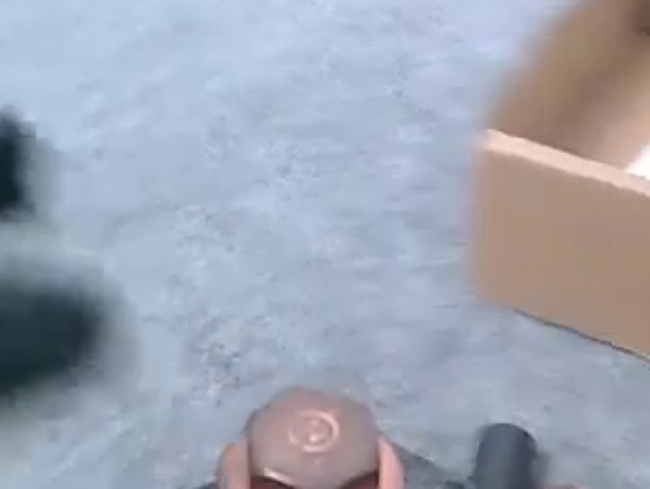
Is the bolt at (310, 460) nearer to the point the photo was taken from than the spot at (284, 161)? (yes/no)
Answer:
Yes
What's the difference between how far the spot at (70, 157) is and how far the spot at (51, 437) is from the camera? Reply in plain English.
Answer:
The depth of the spot at (70, 157) exceeds that of the spot at (51, 437) by 9.4 centimeters.
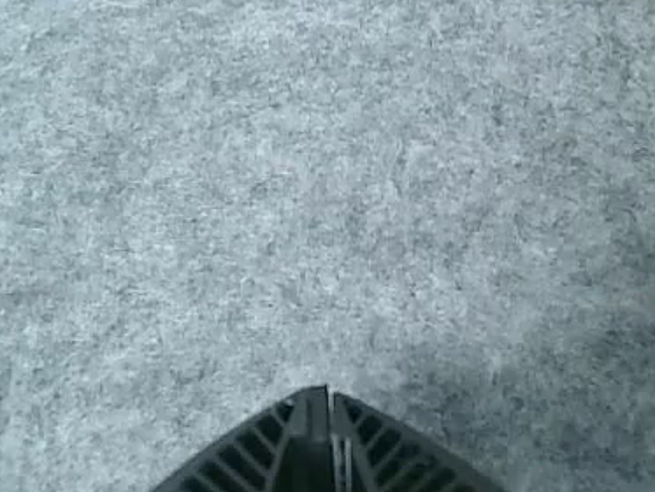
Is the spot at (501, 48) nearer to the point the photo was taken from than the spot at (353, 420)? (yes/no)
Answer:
No
